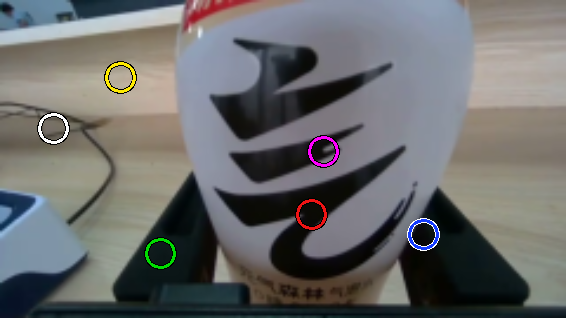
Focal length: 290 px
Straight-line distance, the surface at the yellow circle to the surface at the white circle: 17.3 cm.
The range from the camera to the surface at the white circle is 53.9 cm.
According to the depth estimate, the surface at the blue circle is 8.1 cm from the camera.
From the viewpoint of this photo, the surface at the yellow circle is 50.4 cm away.
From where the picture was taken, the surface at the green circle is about 7.3 cm away.
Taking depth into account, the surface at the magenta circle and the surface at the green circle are 4.9 cm apart.
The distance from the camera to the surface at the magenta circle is 6.0 cm.
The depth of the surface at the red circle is 6.7 cm.
